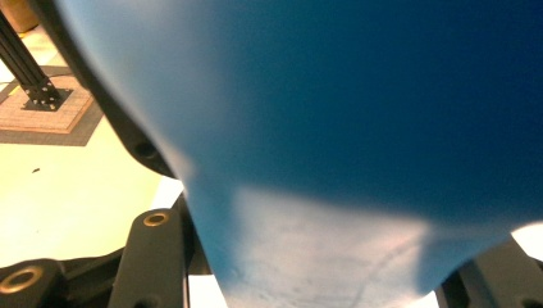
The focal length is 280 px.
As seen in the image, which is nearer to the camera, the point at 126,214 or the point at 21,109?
the point at 126,214

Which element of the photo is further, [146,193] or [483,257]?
[146,193]

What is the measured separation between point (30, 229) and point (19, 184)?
0.248m

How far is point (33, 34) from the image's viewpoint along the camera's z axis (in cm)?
202.9

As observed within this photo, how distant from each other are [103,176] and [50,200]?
20.1 cm

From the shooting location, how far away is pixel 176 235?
7.6cm

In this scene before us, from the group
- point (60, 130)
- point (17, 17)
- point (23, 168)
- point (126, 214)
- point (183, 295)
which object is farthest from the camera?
point (17, 17)

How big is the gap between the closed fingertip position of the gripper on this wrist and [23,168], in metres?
1.530

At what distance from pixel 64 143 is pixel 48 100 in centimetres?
36.2

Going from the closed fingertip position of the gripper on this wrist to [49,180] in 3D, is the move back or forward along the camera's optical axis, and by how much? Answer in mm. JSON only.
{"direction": "forward", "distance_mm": 1051}

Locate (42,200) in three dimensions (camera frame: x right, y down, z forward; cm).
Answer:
(-90.7, 18.7, 109.7)

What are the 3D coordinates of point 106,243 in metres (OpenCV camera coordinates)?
(-0.593, 0.323, 0.999)

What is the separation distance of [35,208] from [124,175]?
333 millimetres

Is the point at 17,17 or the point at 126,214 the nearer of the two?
the point at 126,214

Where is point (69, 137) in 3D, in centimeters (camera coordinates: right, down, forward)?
(-97.2, -7.6, 133.5)

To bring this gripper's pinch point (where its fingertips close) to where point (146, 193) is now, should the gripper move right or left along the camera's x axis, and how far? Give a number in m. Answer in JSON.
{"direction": "left", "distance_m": 0.525}

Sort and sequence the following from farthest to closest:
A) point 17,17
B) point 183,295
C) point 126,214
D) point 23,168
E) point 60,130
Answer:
point 17,17 > point 60,130 > point 23,168 > point 126,214 > point 183,295

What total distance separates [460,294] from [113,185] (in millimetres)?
1314

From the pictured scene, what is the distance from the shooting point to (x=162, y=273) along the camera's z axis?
65 mm

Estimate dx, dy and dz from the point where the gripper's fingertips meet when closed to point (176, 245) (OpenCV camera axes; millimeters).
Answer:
(-34, 18, -40)

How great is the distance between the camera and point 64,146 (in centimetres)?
129.1

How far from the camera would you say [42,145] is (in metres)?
1.290

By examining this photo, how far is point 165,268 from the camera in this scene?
2.60 inches

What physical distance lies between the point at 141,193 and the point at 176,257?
1205 mm

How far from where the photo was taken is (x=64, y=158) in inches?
49.03

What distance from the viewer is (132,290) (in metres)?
0.061

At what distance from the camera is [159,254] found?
0.228 feet
